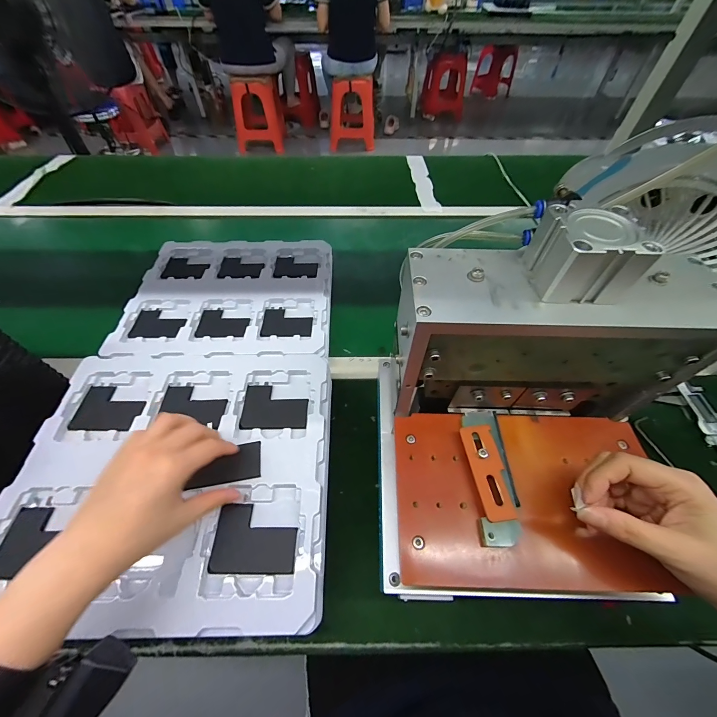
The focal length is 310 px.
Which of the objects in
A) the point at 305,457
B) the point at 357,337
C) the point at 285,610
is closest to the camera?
the point at 285,610

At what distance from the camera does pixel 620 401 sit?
29.7 cm

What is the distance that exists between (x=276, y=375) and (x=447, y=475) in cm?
23.7

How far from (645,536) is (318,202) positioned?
0.98 meters

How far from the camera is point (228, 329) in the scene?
1.578 feet

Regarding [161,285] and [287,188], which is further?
[287,188]

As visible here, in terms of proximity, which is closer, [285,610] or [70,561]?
[70,561]

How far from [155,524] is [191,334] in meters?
0.30

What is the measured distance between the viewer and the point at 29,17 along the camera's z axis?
786 mm

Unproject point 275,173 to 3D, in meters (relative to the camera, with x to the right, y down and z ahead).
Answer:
(-0.243, -0.541, 0.917)

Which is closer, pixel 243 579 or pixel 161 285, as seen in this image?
pixel 243 579

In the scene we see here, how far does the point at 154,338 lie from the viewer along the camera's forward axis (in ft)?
1.53

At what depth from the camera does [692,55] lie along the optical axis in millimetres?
541

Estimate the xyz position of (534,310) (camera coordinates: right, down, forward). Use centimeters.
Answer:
(11.8, -3.2, 21.1)

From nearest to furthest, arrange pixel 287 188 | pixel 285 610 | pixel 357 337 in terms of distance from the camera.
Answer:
pixel 285 610
pixel 357 337
pixel 287 188

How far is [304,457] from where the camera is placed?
336 mm

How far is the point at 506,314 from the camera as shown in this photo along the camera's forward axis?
0.686 ft

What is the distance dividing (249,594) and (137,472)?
0.14 metres

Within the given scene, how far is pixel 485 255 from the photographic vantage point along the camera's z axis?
0.792ft

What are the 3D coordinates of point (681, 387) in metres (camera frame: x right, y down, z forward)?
(0.491, 0.044, 0.476)

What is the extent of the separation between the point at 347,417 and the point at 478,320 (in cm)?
26.6

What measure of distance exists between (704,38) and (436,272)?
752 millimetres

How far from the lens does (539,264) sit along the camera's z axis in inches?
8.62
